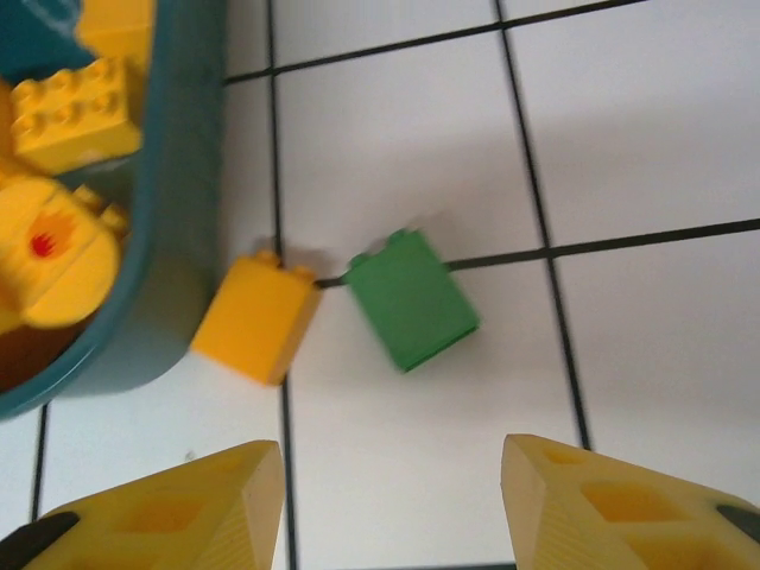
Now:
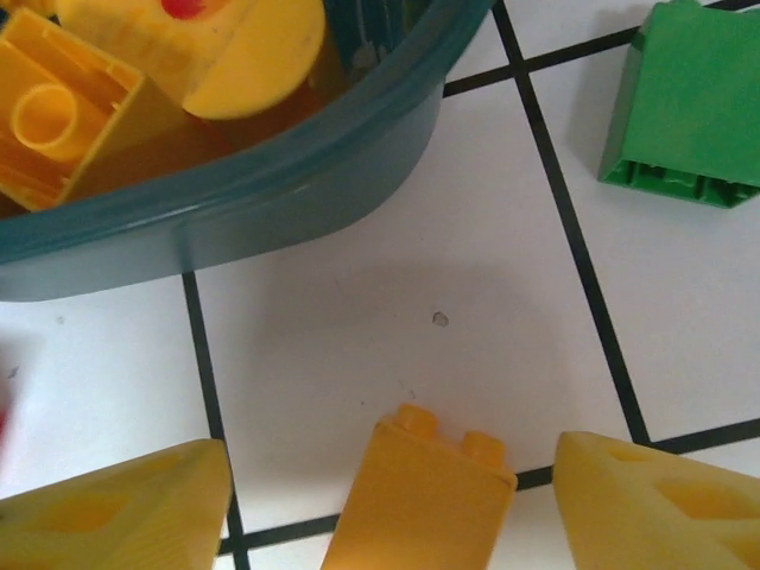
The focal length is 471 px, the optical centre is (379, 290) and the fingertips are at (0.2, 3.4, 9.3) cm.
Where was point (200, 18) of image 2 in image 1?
[47, 259]
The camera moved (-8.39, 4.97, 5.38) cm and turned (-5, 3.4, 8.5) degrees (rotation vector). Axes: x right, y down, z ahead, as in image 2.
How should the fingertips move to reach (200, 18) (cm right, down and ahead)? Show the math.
Same point in image 1: (47, 259)
Lens distortion: small
Without the rotation = (47, 259) rotated by (5, -3.4, -8.5) degrees = (-3, 269)
Parallax in y = 269 - 18 = 251 px
Pixels from centre = 269 - 290 = -21 px
Depth = (focal length * move down - pixels from centre * move ahead) / parallax = (471 * 4.97 - (-21) * 5.38) / 251 = (2340.87 - (-112.98)) / 251 = 2453.85 / 251 = 9.8 cm
Right of the camera = (x - centre x) * depth / focal length = (200 - 379) * 9.8 / 471 = -3.7 cm
Down from the camera = (y - centre y) * depth / focal length = (18 - 290) * 9.8 / 471 = -5.7 cm
Offset = (right, down, depth) - fingertips = (-3.7, -5.7, 9.8) - (0.2, 3.4, 9.3) = (-3.9, -9.1, 0.5) cm
Between the fingers? no
